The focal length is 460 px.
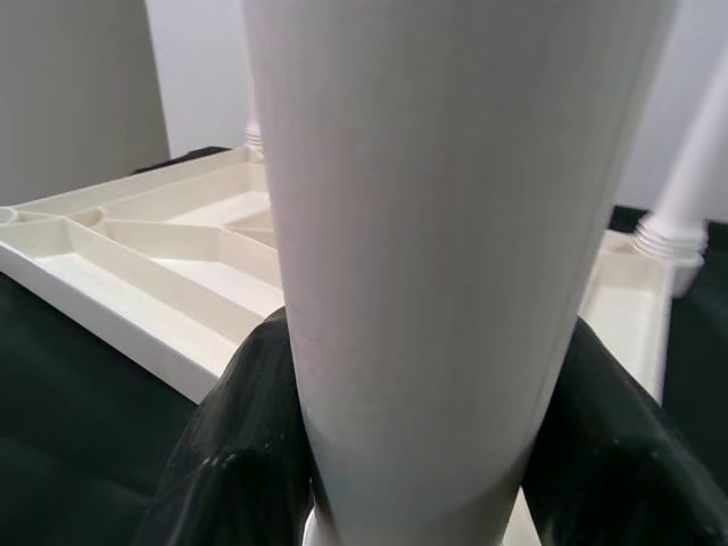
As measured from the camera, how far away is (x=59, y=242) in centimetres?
37.4

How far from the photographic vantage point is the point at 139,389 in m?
0.256

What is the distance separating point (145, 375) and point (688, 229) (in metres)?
0.426

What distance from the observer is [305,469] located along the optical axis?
0.064 m

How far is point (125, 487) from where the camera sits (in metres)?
0.201

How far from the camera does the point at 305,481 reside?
0.210 feet

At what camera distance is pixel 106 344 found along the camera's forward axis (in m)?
0.290

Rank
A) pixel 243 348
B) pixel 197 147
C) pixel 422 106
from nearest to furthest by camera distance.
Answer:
pixel 422 106, pixel 243 348, pixel 197 147

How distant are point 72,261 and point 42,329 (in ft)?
0.272

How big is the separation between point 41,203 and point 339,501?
44.3 centimetres

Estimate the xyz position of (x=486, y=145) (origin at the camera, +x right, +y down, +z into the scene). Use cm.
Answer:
(1.3, -1.3, 4.8)

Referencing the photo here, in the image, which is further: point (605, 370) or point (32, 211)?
point (32, 211)

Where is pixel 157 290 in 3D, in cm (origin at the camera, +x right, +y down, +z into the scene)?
(-14.8, 1.8, 32.5)

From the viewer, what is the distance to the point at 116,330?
0.905 feet

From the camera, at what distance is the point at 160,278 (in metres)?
0.326

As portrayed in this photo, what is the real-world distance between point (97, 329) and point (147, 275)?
56 mm

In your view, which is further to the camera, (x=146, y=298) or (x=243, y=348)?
(x=146, y=298)

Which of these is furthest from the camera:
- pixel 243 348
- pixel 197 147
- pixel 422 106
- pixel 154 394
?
pixel 197 147

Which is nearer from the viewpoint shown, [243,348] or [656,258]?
[243,348]

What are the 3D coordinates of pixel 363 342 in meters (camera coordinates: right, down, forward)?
(0.000, 0.009, 0.052)

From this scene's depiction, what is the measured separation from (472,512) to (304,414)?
2.7 centimetres

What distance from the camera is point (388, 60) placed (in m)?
0.045

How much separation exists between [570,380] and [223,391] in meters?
0.047
